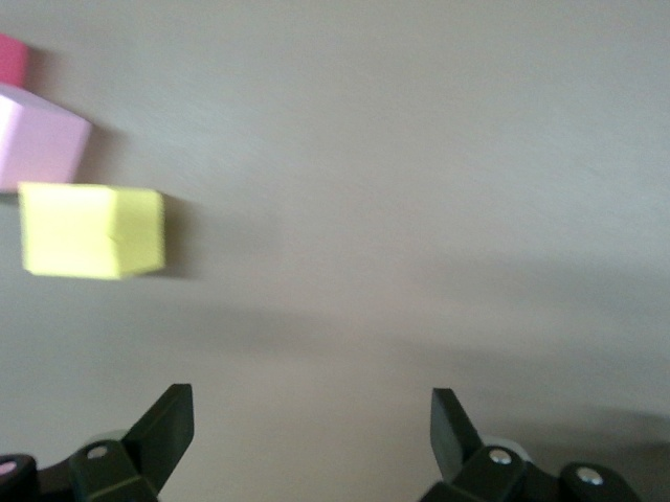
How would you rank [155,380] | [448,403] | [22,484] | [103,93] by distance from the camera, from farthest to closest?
1. [155,380]
2. [103,93]
3. [448,403]
4. [22,484]

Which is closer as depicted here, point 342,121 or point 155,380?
point 342,121

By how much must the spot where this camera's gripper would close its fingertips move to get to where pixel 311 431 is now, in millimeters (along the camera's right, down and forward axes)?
(-11, 79, 161)

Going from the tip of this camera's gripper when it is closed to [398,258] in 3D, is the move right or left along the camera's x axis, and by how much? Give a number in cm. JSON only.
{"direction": "right", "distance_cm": 5.5}

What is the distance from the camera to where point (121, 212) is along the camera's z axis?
26.5cm

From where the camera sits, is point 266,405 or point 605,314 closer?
point 605,314

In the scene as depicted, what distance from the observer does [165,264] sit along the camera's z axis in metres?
0.320

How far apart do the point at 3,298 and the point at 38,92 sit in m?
0.173

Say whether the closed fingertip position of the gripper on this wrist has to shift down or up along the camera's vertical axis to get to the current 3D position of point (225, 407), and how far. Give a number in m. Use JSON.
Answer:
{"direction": "down", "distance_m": 0.062}

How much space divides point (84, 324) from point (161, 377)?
7.8cm

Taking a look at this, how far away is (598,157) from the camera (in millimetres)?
277

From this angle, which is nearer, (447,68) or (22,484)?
(22,484)

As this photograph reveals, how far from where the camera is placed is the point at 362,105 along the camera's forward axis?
28.9 centimetres

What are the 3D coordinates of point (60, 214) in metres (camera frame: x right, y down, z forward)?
(-0.180, -0.026, 0.260)

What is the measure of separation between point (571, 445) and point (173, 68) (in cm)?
41.2

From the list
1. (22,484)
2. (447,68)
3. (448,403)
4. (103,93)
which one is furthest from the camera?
(103,93)

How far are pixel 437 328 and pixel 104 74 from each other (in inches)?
12.49

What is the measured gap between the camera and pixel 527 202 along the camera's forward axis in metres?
0.286

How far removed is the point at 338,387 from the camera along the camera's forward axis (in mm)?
318

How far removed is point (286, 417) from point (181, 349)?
0.101 meters

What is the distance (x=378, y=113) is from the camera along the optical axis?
0.288 metres

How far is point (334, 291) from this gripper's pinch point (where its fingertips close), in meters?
0.148

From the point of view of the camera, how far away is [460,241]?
29.4 cm

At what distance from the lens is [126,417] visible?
341 mm

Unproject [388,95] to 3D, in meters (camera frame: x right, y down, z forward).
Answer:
(0.036, -0.113, 0.286)

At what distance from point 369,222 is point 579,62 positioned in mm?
177

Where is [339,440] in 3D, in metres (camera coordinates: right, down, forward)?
(0.001, 0.149, 0.324)
